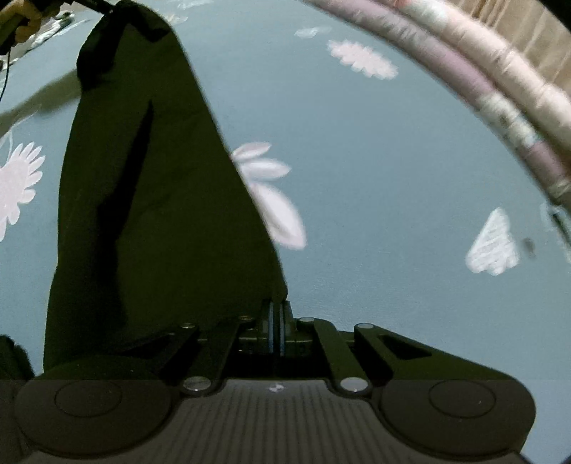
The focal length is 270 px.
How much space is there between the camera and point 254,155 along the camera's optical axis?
0.835 feet

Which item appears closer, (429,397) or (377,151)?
(429,397)

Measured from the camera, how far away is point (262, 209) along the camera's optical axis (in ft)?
0.74

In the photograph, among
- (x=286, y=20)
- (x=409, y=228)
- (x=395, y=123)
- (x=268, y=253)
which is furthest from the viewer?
(x=286, y=20)

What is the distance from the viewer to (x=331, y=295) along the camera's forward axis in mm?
199

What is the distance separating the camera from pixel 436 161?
308 mm

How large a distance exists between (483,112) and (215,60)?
1.895ft

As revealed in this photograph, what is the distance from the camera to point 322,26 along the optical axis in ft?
1.77

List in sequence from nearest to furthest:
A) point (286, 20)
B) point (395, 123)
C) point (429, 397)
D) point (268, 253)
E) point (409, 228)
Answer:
point (429, 397) < point (268, 253) < point (409, 228) < point (395, 123) < point (286, 20)

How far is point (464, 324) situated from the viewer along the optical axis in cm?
20.2

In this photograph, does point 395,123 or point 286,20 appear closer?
point 395,123

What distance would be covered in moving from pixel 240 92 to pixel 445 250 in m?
0.31

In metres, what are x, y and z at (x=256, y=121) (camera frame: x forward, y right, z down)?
(0.281, -0.025, -0.141)

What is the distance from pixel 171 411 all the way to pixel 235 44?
1.765 feet

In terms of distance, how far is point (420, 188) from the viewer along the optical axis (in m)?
0.27

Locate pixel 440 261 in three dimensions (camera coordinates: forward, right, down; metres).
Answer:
(0.230, 0.163, 0.016)

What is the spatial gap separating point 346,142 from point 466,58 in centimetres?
49.5

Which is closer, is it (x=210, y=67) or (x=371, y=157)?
(x=371, y=157)

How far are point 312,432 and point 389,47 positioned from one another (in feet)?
2.67

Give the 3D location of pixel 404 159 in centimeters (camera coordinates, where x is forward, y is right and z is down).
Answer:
(29.3, 15.9, -10.6)

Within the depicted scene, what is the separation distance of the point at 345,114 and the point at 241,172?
0.588 feet

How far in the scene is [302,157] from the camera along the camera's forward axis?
26.2 cm

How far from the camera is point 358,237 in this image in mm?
227
